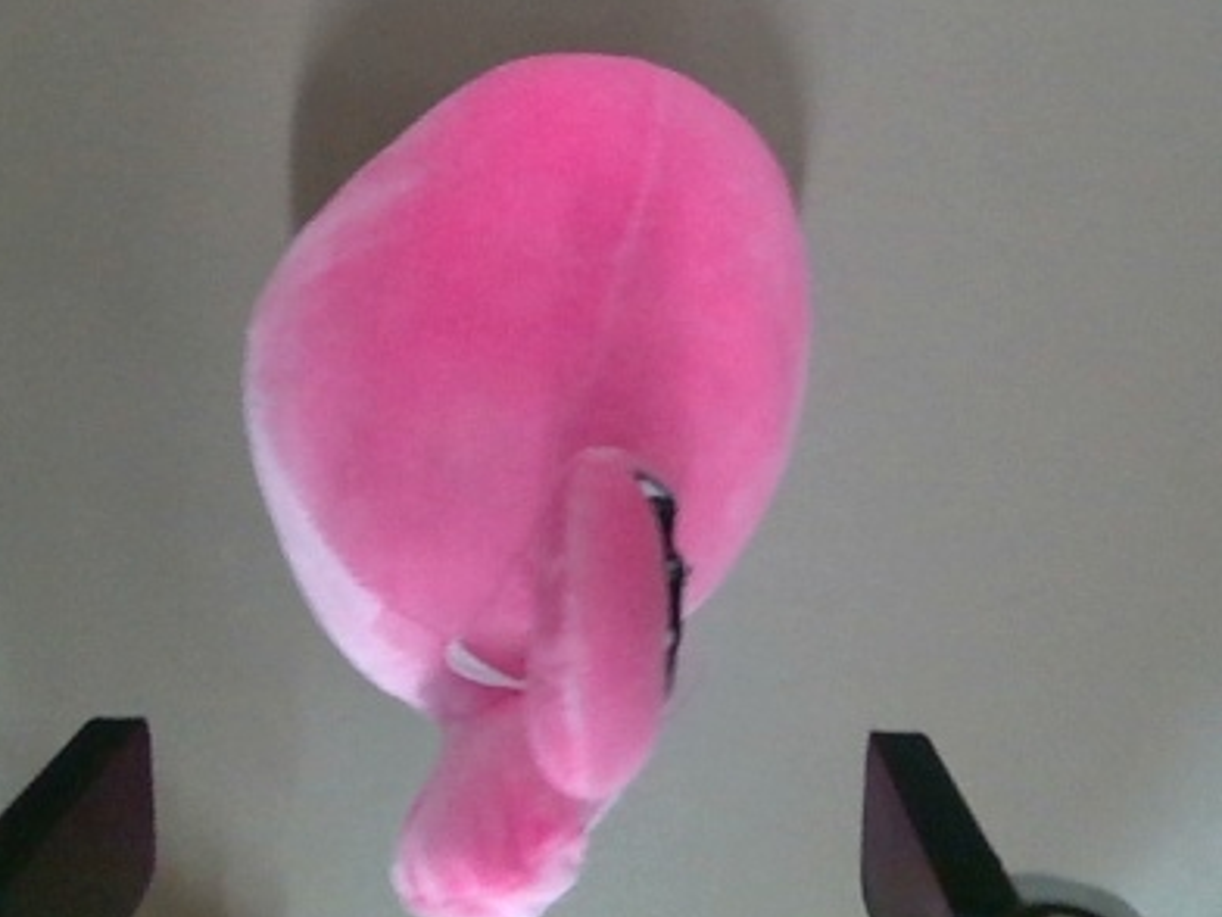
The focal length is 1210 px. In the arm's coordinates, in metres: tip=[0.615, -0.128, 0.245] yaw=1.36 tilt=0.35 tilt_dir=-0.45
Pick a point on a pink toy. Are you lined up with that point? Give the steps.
Pink toy: pixel (525, 363)
Going straight down, the gripper lands at: (551, 581)
Error right in the image: about -0.010 m
Error up in the image: about 0.021 m
Image right, in the arm's axes = (cos(yaw), sin(yaw)) = (cos(1.36), sin(1.36)) = (0.209, 0.978)
Image up, in the arm's axes = (-sin(yaw), cos(yaw)) = (-0.978, 0.209)
Move = error right * image right + error up * image up = -0.010 * (0.209, 0.978) + 0.021 * (-0.978, 0.209) = (-0.023, -0.005) m
Goal = tip + move = (0.615, -0.128) + (-0.023, -0.005) = (0.592, -0.133) m
Length of the move = sqrt((-0.023)^2 + (-0.005)^2) = 0.024 m
Lined up (within 0.02 m)? 0.024 >= 0.02, so no
